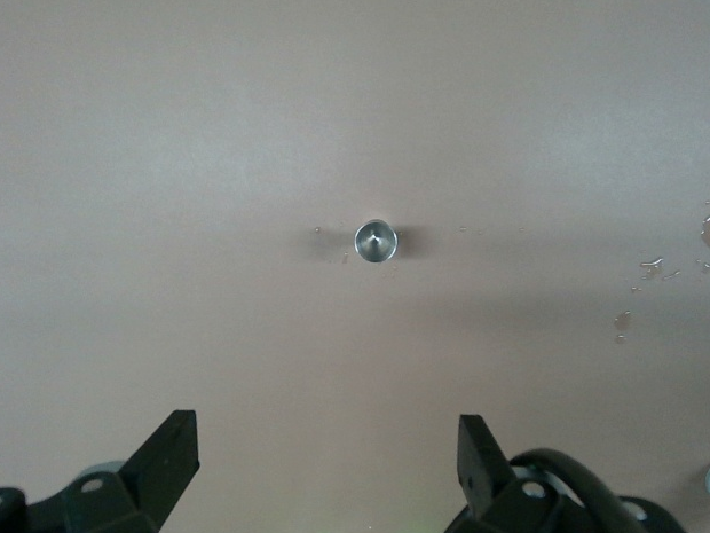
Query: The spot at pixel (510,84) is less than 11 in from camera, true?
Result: no
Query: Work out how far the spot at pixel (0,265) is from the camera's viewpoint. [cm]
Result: 65.8
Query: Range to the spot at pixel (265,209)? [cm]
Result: 62.6
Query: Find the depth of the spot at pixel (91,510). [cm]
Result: 10.0
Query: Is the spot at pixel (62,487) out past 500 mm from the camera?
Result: yes
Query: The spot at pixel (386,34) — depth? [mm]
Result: 580
